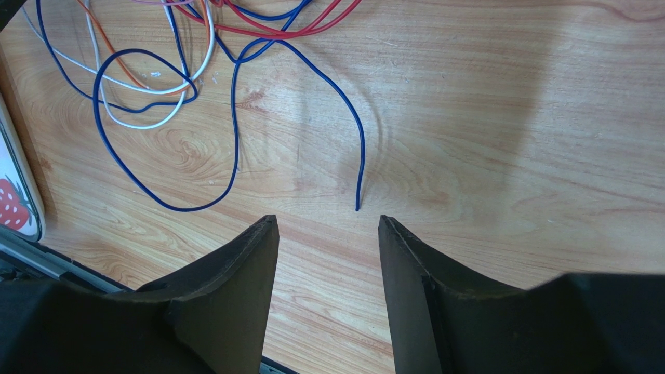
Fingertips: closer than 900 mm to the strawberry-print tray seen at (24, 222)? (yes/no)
Yes

